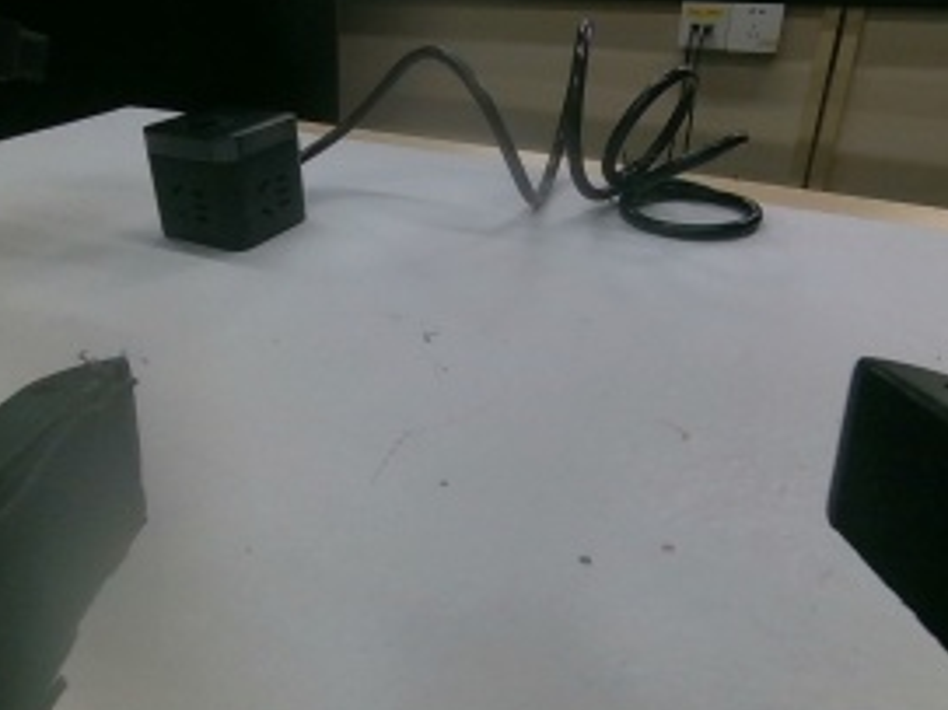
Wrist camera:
the black cube power strip seen at (222,155) width estimate = 7.1 centimetres
